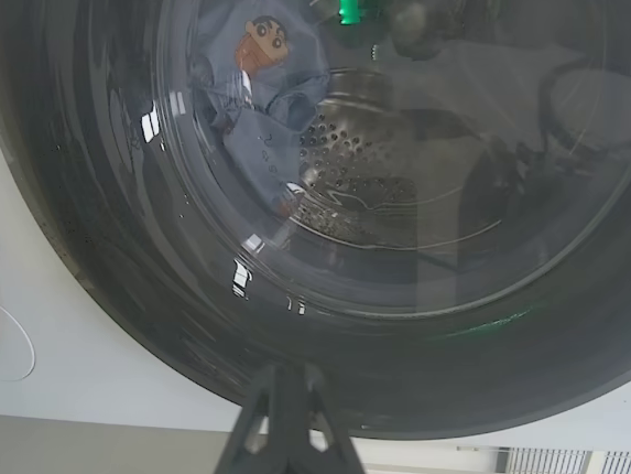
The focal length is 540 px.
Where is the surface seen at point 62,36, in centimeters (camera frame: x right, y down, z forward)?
(-13.2, -10.4, 28.4)

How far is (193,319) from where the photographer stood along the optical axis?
0.35 m

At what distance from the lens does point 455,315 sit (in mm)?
362

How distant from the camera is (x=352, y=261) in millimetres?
387

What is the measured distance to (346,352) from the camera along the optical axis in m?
0.37

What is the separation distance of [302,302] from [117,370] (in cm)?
17.8

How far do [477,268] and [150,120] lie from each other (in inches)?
9.05

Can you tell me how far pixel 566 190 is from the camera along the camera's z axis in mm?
328

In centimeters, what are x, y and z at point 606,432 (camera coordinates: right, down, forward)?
(22.3, 15.0, 40.2)

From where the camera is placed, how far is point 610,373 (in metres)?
0.33

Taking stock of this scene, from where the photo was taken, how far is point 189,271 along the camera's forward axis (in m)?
0.35

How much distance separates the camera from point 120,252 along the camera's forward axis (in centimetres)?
32.9

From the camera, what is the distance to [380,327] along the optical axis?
372 mm

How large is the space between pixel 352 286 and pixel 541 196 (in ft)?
0.45

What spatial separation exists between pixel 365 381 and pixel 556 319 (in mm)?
130

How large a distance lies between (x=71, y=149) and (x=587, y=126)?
0.29 metres

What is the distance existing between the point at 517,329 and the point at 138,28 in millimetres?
290

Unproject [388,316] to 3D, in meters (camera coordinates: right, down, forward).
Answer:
(0.051, 0.056, 0.374)
